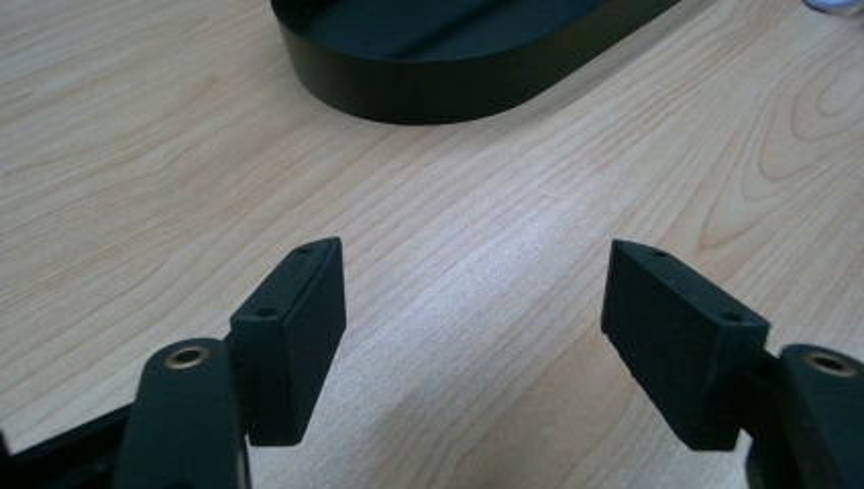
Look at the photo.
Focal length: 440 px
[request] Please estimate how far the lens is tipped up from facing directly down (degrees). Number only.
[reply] 35
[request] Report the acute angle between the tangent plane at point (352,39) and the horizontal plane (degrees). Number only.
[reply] 1
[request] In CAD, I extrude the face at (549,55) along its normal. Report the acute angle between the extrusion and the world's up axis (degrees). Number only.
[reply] 88
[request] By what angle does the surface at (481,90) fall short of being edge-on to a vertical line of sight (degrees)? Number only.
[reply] 3
